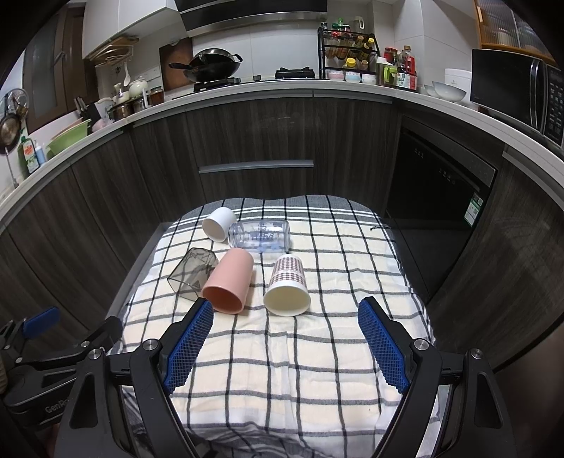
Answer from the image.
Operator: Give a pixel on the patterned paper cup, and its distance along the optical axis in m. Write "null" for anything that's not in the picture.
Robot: (287,287), 0.316 m
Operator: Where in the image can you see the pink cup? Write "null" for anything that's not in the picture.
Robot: (229,282)
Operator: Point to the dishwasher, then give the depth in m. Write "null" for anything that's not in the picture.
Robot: (448,183), 0.519 m
